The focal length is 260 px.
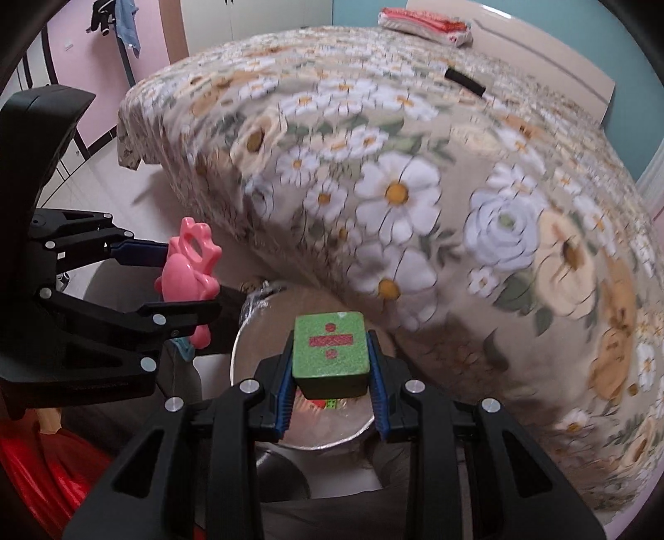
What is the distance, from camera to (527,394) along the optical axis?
146 mm

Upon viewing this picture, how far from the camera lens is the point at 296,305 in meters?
0.420

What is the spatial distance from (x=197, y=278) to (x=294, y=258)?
0.162m

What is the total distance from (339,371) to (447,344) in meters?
0.134

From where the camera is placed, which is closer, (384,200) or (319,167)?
(384,200)

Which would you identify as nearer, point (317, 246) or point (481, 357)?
point (481, 357)

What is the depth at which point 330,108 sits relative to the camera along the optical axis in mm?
232

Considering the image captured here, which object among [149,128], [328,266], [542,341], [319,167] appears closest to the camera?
[542,341]

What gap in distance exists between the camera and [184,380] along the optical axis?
258 mm

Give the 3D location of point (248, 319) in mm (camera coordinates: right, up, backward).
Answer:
(-134, -67, -372)

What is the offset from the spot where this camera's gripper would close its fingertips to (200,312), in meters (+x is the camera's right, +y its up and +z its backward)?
(-0.078, 0.016, 0.000)

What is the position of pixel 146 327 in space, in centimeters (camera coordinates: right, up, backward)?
(-8.4, -2.3, -8.8)

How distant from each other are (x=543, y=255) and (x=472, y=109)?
234mm

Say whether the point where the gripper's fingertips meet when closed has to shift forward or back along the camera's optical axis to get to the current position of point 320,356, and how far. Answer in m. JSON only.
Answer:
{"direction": "back", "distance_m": 0.034}

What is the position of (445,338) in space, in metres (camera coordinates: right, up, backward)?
(0.088, -0.049, -0.185)

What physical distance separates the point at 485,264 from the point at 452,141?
0.390 ft

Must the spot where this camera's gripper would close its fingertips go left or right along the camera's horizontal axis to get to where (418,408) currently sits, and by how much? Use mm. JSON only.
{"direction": "right", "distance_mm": 24}

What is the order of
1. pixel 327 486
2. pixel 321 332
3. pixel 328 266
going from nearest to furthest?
pixel 321 332, pixel 328 266, pixel 327 486

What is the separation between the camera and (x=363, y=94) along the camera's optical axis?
242 mm

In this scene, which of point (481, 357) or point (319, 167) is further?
point (319, 167)

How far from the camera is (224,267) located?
2.433 ft

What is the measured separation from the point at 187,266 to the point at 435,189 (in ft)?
0.597

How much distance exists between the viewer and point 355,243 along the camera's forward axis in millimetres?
210

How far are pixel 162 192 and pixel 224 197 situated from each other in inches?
37.12

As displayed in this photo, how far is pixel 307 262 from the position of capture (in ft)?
0.894

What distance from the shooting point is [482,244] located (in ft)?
0.521

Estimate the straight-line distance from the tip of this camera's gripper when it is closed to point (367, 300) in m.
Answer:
0.104
